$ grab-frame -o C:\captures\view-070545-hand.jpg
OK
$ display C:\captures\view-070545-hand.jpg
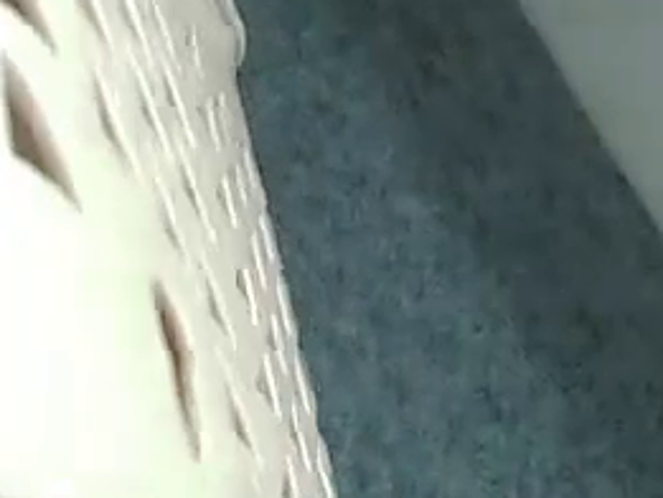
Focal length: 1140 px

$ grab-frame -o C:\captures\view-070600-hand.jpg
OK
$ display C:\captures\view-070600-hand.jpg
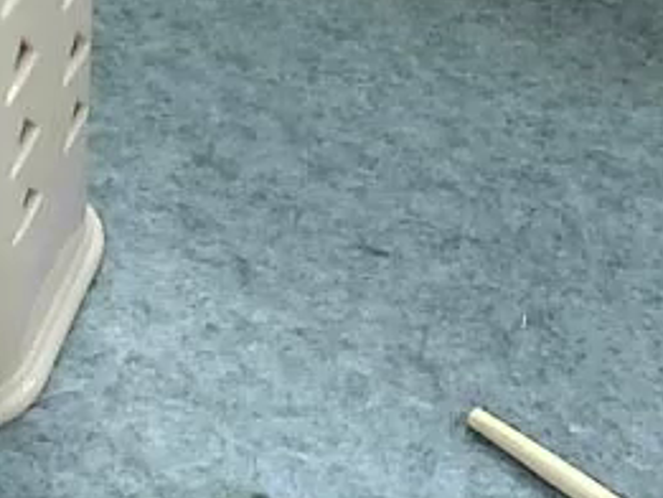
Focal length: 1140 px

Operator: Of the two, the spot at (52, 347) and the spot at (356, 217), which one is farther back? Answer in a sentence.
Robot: Between the spot at (356, 217) and the spot at (52, 347), the one that lies farther from the camera is the spot at (356, 217).
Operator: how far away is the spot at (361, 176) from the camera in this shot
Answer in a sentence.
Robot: The spot at (361, 176) lies at roughly 29.9 centimetres from the camera.
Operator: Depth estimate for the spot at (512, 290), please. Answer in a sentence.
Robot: The z-distance from the camera to the spot at (512, 290) is 27.8 centimetres.
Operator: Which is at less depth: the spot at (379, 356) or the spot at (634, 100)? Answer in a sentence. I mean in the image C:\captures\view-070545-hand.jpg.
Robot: In the comparison between the spot at (379, 356) and the spot at (634, 100), the closer to the camera is the spot at (379, 356).
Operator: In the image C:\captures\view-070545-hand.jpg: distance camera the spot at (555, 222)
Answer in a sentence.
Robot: The camera is separated from the spot at (555, 222) by 39.1 centimetres.
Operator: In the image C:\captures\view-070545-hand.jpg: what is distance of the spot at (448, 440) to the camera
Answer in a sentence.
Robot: The range from the camera to the spot at (448, 440) is 31.1 centimetres.
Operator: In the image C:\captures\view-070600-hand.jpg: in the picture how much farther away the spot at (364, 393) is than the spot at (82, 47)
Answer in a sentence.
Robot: The additional distance from the camera to the spot at (364, 393), beyond the spot at (82, 47), is 3.5 centimetres.
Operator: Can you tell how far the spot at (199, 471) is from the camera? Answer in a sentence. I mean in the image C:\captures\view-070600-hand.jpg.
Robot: The image puts the spot at (199, 471) at a depth of 22.7 centimetres.
